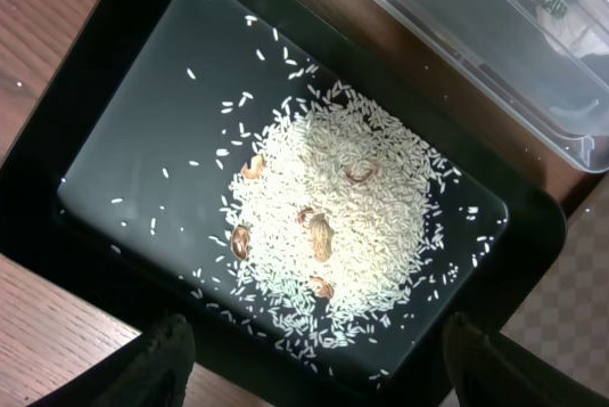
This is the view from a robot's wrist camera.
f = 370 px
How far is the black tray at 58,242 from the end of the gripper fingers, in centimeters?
19 centimeters

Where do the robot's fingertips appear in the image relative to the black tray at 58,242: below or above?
below

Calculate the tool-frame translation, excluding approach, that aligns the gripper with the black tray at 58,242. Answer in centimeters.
left 15 centimeters / down 4 centimeters

